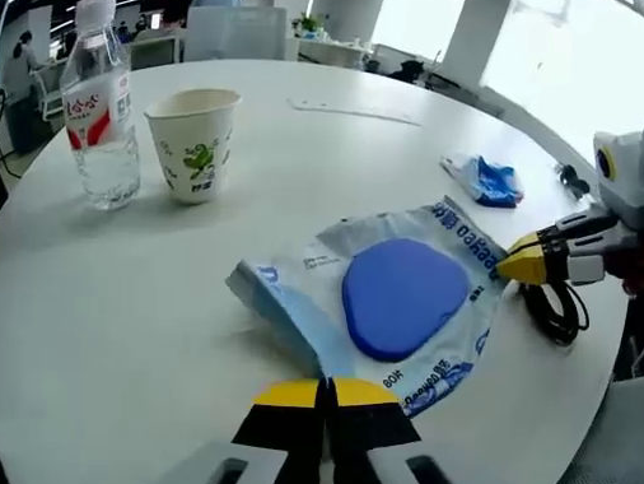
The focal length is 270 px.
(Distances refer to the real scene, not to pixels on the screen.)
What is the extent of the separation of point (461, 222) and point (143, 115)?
464mm

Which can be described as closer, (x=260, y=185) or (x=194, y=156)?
(x=194, y=156)

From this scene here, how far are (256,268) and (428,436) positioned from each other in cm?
13.4

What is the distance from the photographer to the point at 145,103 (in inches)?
14.52

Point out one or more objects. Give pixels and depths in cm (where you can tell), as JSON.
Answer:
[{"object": "blue-padded plastic package", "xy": [393, 301], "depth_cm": 15.8}, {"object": "bottle", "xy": [98, 110]}]

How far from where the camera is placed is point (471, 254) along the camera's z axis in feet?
0.680

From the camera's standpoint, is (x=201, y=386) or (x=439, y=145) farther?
(x=439, y=145)

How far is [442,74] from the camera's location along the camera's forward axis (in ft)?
8.122

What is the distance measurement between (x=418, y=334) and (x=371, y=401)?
2.91 inches

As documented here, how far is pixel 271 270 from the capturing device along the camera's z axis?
0.443 ft

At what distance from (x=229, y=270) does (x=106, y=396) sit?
0.113 m

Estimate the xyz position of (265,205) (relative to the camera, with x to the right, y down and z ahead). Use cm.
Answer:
(-4.7, -3.1, 22.0)

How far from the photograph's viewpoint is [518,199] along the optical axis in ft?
1.149

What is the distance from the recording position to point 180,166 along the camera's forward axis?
174mm

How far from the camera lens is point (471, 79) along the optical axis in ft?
7.050

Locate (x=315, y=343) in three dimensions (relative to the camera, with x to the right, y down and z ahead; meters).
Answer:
(-0.003, 0.049, 0.125)

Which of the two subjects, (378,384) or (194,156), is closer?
(378,384)

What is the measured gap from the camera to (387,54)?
7.618ft
